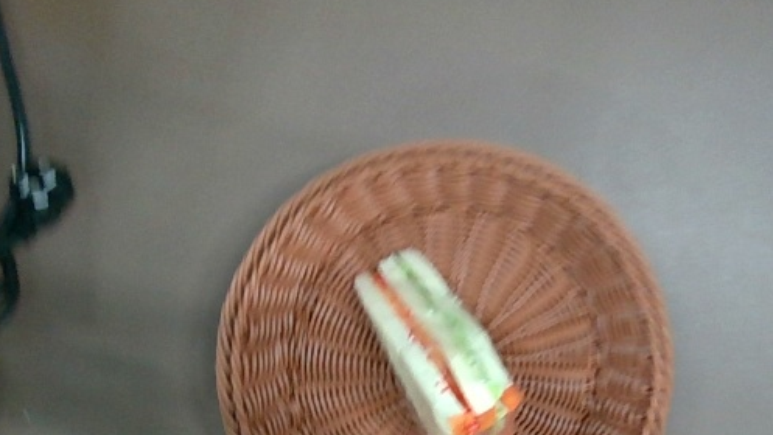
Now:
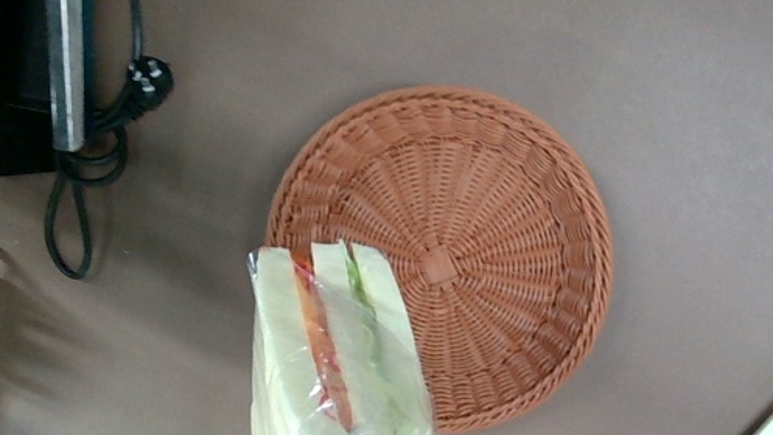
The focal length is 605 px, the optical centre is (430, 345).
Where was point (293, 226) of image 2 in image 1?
[251, 344]
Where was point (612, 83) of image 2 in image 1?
[615, 121]
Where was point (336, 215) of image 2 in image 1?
[304, 323]
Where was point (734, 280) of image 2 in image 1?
out of view
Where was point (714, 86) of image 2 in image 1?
[730, 110]
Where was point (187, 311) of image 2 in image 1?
out of view
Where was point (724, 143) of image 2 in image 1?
[754, 172]
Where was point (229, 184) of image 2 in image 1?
[159, 306]
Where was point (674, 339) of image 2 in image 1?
[742, 410]
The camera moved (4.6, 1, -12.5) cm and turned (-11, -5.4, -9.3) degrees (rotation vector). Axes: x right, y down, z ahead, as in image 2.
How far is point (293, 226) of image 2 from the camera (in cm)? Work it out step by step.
Same point in image 1: (251, 344)
Lens distortion: small
With the camera's turn undone = (251, 344) rotated by (11, 5.4, 9.3) degrees = (320, 204)
Disparity in x = 320 − 293 = 27 px
Pixels from centre = 320 − 430 = -110 px
Depth = (focal length × move right − pixels from centre × move ahead) ÷ disparity = (605 × 4.6 − (-110) × (-12.5)) ÷ 27 = (2783 − 1375) ÷ 27 = 1408 ÷ 27 = 52.1 cm
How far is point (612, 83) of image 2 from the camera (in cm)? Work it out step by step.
Same point in image 1: (615, 121)
Lens distortion: small
With the camera's turn undone = (615, 121) rotated by (11, 5.4, 9.3) degrees = (750, 9)
Disparity in x = 750 − 612 = 138 px
Pixels from centre = 750 − 430 = 320 px
Depth = (focal length × move right − pixels from centre × move ahead) ÷ disparity = (605 × 4.6 − 320 × (-12.5)) ÷ 138 = (2783 − (-4000)) ÷ 138 = 6783 ÷ 138 = 49.2 cm
